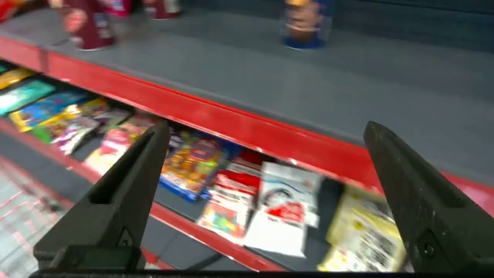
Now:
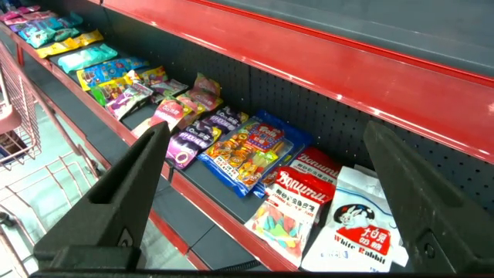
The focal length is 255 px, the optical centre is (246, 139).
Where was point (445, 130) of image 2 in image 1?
[264, 146]
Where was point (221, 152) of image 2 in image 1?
[170, 168]
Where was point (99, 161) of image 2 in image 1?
[51, 196]
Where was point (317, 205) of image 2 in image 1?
[250, 195]
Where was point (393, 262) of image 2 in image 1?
[308, 226]
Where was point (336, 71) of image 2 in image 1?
[212, 119]
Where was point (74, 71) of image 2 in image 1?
[9, 113]
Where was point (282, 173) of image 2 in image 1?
[221, 176]
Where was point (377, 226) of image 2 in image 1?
[293, 202]
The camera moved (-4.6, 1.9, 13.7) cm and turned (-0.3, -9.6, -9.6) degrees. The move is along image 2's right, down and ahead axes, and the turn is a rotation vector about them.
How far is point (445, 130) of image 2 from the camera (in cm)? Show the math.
Same point in image 1: (264, 146)
Lens distortion: small
Corrected for the turn = (264, 146) rotated by (0.3, 9.6, 9.6) degrees = (306, 151)
Disparity in x = 306 - 445 = -139 px
Pixels from centre = 306 - 246 = 60 px
Depth = (focal length × move right - pixels from centre × move ahead) / disparity = (255 × (-4.6) - 60 × 13.7) / (-139) = (-1173 - 822) / (-139) = -1995 / (-139) = 14.4 cm
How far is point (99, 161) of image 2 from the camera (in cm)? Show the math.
Same point in image 1: (51, 196)
Lens distortion: small
Corrected for the turn = (51, 196) rotated by (0.3, 9.6, 9.6) degrees = (106, 162)
Disparity in x = 106 - 99 = 7 px, too small to triangulate
Depth by eye ≈ 126.6 cm
